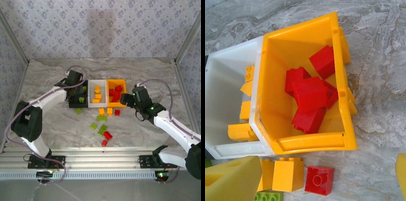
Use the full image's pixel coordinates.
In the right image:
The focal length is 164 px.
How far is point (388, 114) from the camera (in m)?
0.231
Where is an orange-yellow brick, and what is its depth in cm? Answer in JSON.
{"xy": [288, 174], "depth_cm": 22.2}
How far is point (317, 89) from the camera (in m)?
0.213
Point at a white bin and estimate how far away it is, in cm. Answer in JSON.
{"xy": [221, 96], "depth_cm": 29.1}
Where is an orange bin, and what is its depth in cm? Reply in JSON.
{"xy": [313, 143], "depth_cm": 21.3}
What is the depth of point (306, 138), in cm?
21.3
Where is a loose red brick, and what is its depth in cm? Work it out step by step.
Position in the image: (318, 180)
Edges: (306, 179), (332, 182)
Size in the image = √((332 − 306)² + (182 − 179)²) = 26 px
Actual size ≈ 3.5 cm
Distance = focal length × actual size / size in the image = 164 × 3.5 / 26 = 22.1 cm
